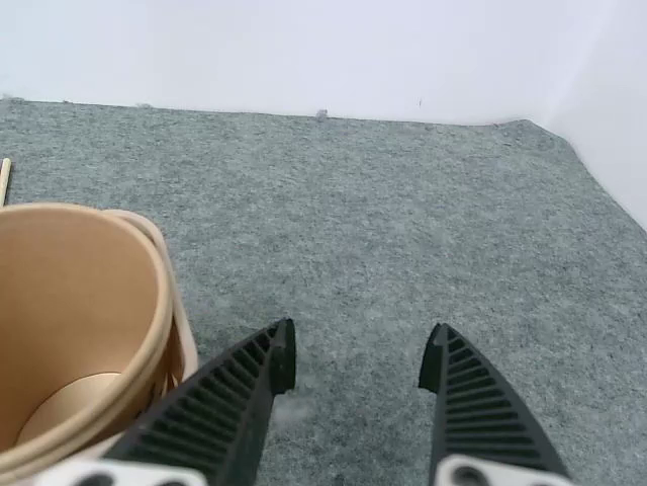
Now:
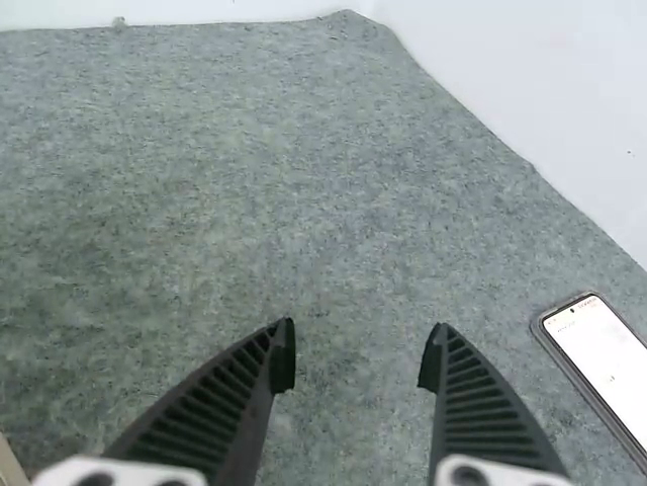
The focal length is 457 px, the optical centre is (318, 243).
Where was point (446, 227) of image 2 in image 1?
[609, 354]
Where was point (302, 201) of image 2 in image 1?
[459, 296]
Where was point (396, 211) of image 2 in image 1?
[556, 325]
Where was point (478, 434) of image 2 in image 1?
on the gripper
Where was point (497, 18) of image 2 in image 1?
out of view
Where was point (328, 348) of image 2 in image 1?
hidden
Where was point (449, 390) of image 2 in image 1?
on the gripper
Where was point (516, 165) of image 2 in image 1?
out of view
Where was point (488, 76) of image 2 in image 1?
out of view
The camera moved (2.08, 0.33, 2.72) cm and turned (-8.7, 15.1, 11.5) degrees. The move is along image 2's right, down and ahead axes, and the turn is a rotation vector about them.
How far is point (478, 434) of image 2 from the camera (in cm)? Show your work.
In image 1: it moves with the camera, so can't triangulate
Estimated depth: about 8.6 cm
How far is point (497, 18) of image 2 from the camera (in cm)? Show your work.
In image 1: out of view, so can't triangulate
Estimated depth: about 41.0 cm
